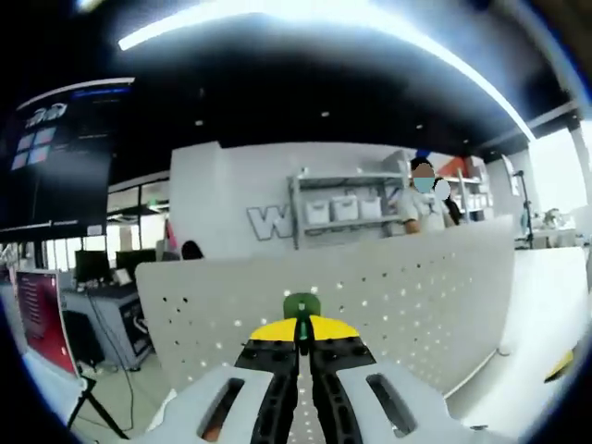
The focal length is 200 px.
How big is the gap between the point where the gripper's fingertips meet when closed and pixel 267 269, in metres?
0.06

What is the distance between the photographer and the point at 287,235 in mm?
2636

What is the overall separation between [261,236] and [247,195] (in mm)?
590

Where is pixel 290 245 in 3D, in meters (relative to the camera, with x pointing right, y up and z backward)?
(-0.120, -0.261, -2.648)

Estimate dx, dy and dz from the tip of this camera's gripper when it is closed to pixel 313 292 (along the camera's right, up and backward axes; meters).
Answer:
(0.015, -0.013, -0.055)

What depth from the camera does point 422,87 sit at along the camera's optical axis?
168.7 centimetres

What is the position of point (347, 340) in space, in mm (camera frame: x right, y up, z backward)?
(21, -51, -75)

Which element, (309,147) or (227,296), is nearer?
(227,296)

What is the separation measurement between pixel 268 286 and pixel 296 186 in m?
1.98

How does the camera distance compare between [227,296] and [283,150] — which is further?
[283,150]

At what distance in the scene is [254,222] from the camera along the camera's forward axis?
2.60 metres

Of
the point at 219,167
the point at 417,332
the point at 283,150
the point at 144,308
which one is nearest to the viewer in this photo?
the point at 144,308

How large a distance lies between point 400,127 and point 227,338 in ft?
10.82

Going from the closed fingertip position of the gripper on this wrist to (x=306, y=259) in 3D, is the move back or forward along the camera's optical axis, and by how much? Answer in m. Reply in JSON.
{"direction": "forward", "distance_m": 0.056}

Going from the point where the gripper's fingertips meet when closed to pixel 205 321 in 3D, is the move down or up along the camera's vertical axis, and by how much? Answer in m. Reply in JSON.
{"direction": "down", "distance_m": 0.043}

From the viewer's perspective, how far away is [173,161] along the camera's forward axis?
2397 millimetres

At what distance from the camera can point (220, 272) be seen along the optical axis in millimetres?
168

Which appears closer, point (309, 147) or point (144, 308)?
point (144, 308)

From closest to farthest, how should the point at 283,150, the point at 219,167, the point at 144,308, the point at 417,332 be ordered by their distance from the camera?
the point at 144,308, the point at 417,332, the point at 219,167, the point at 283,150

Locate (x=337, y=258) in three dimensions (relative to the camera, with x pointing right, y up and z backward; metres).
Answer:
(0.036, -0.031, -0.185)

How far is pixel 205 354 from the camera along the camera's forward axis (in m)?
0.16

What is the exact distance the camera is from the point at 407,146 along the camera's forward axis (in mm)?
2958

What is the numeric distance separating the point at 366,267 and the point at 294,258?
7.4 centimetres

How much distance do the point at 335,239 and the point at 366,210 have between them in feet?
1.86

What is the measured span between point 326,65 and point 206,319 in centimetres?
227.4

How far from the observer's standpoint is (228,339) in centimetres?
16.3

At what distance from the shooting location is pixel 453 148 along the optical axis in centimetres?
293.6
